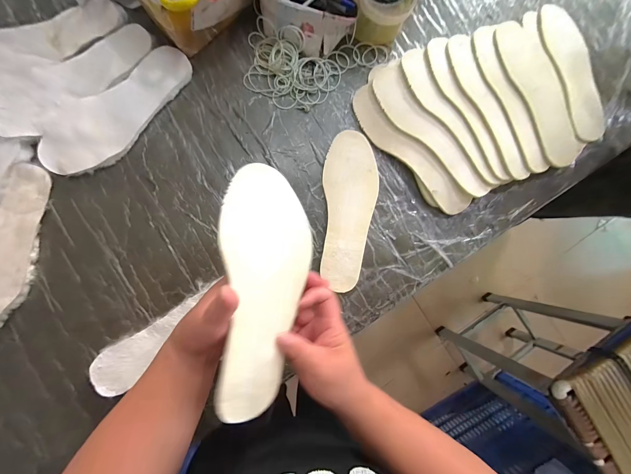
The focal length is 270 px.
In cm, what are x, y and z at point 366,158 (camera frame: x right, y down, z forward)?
(8.4, -13.0, 44.1)

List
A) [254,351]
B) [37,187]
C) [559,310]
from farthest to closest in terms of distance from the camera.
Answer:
1. [559,310]
2. [37,187]
3. [254,351]

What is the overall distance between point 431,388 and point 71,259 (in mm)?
1318

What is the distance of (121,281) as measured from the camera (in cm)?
40.4

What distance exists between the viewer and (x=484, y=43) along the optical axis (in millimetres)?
441

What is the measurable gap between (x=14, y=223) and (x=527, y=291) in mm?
1676

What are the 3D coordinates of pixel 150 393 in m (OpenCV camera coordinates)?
(-0.159, 0.151, 0.258)

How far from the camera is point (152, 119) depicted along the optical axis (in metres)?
0.426

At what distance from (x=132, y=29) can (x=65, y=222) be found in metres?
0.319

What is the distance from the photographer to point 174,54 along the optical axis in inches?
16.74

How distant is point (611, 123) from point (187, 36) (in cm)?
73.1

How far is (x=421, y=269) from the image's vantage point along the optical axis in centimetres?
43.3

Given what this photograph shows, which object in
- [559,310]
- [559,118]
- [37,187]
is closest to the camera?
[37,187]

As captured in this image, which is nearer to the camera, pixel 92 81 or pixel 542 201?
pixel 92 81

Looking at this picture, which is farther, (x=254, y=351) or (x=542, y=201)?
(x=542, y=201)

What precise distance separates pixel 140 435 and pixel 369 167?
1.428 ft

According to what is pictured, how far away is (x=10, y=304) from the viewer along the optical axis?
1.234ft

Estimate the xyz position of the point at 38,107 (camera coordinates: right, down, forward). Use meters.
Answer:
(-0.421, -0.196, 0.406)

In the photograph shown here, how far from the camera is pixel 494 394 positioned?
3.587 ft

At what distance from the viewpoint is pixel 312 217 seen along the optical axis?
0.436m

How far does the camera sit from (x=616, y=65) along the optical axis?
48.5 centimetres

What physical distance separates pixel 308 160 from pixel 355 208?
0.365ft

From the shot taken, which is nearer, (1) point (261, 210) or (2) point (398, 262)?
(1) point (261, 210)
